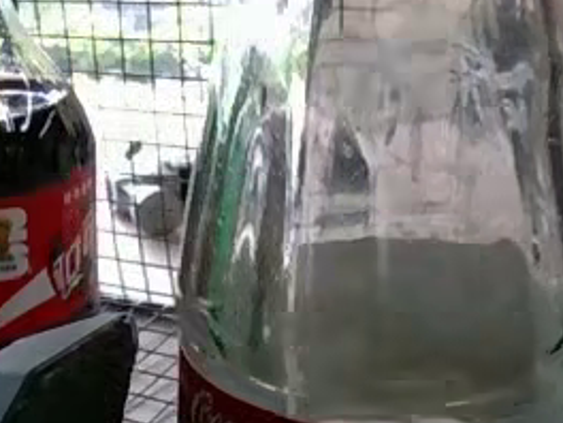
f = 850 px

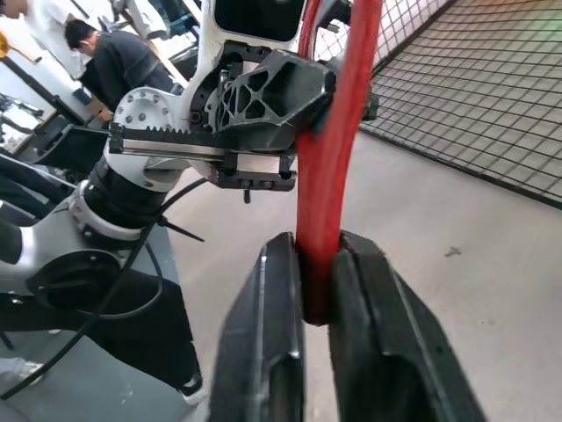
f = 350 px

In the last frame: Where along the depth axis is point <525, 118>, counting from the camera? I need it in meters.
About 0.227 m.
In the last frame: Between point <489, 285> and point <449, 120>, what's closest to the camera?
Point <489, 285>.
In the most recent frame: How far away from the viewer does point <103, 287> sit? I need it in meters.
About 0.295 m.
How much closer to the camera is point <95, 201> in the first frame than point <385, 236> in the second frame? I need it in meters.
0.041 m.
